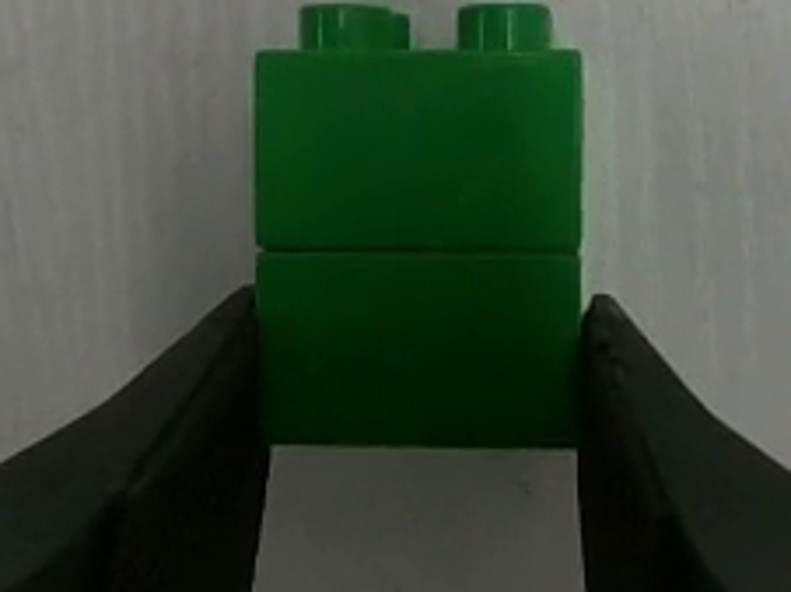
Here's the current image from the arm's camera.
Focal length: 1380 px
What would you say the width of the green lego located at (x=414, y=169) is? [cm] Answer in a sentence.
The true width of the green lego located at (x=414, y=169) is 3.2 centimeters.
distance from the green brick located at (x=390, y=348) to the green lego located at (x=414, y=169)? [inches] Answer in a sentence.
A string stretched from the green brick located at (x=390, y=348) to the green lego located at (x=414, y=169) would measure 0.7 inches.
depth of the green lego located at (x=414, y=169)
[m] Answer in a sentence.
The camera is separated from the green lego located at (x=414, y=169) by 0.138 meters.
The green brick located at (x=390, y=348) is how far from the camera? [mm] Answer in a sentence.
The camera is separated from the green brick located at (x=390, y=348) by 139 millimeters.
